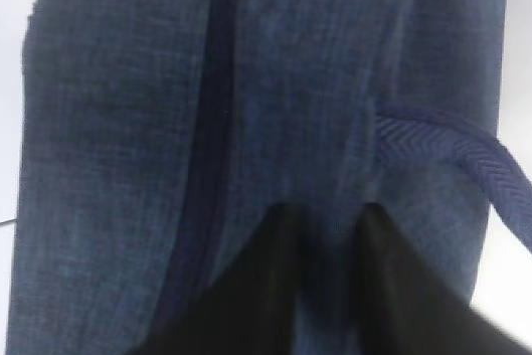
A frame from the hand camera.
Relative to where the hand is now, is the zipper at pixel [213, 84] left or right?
left
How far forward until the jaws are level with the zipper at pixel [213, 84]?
0.008 m
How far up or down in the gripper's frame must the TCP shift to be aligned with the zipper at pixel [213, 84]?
up: 0.038 m
